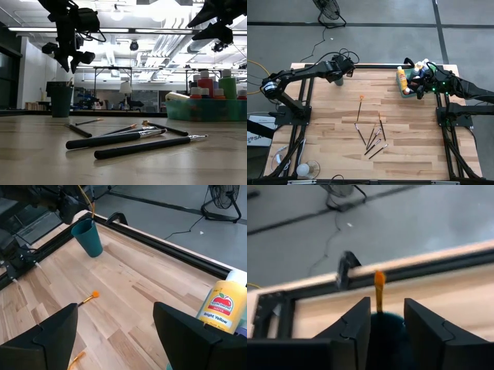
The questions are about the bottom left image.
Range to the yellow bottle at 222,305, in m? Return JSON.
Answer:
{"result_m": 0.247}
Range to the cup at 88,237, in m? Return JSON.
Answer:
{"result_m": 0.521}
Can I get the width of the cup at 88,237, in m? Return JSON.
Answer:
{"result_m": 0.066}
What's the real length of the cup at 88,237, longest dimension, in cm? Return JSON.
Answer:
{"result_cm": 12.8}
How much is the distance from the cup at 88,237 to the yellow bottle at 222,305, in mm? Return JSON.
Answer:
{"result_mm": 388}
